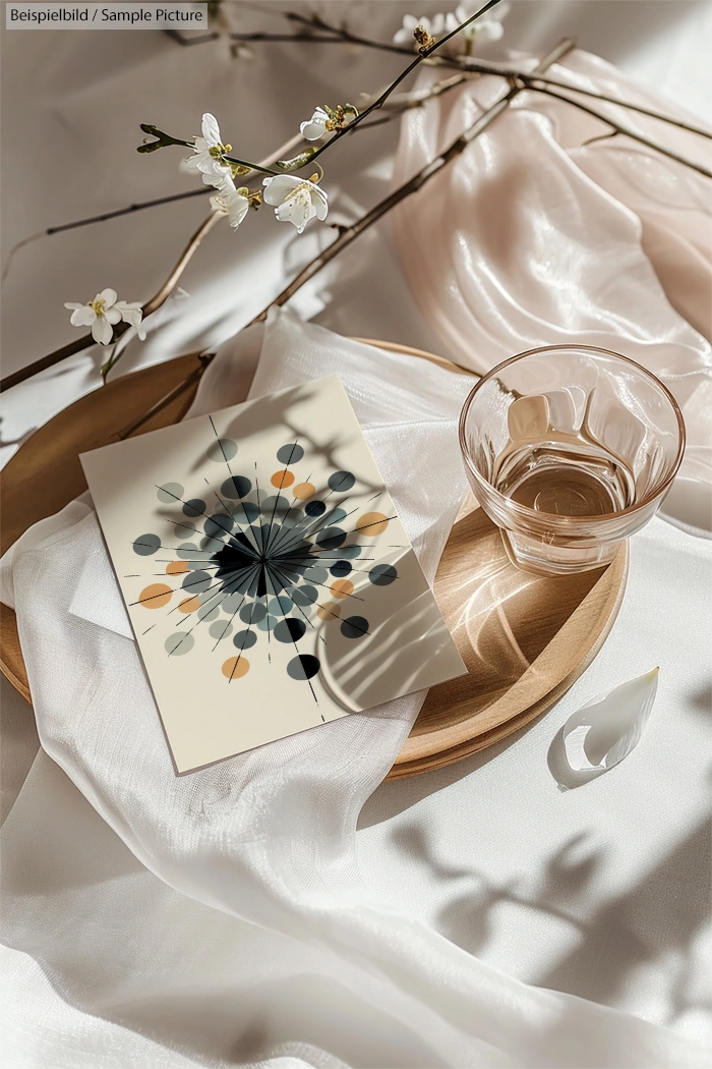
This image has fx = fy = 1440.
The glass base at column 555, row 555: more than 23 cm from the lens or not? Reply YES or NO.
Answer:
YES.
Quick one: the fallen white petal at column 609, row 725 nearer the lens than the thin twig at column 411, row 185? Reply YES or NO.
Answer:
YES.
In the actual world, the point at column 341, row 713 is how far from the glass base at column 555, row 555 in centimeters?
Answer:
10.5
